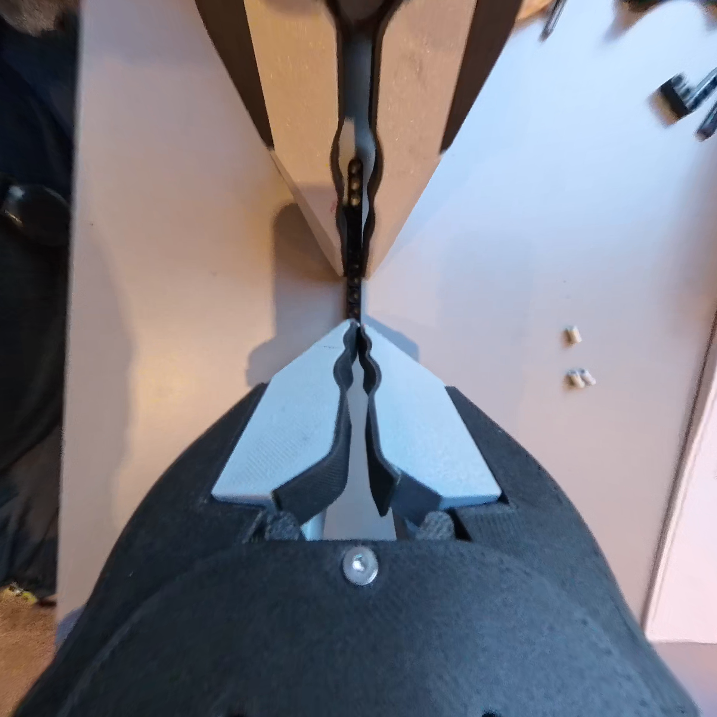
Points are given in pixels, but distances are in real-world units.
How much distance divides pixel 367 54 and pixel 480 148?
0.245ft

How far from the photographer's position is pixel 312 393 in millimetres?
93

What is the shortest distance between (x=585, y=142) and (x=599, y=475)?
202 mm

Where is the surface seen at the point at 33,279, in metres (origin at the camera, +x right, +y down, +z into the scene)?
(-0.183, -0.045, 0.169)

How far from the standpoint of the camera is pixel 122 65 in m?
0.14

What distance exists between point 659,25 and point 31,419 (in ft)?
1.46

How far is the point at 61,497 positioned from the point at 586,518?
30.5 centimetres

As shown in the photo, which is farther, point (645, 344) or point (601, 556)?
point (645, 344)

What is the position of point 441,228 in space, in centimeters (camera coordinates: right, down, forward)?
(4.6, -7.2, 16.6)

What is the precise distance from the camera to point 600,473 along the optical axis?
194mm

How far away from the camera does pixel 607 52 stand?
0.17m

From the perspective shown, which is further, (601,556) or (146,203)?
(146,203)

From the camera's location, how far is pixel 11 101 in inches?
7.26

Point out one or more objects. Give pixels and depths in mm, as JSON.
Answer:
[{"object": "beam", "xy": [354, 295], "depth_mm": 158}]

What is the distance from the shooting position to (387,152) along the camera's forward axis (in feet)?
0.35

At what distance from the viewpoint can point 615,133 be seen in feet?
0.57

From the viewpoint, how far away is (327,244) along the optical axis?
0.453 feet

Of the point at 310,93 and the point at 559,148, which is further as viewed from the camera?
the point at 559,148
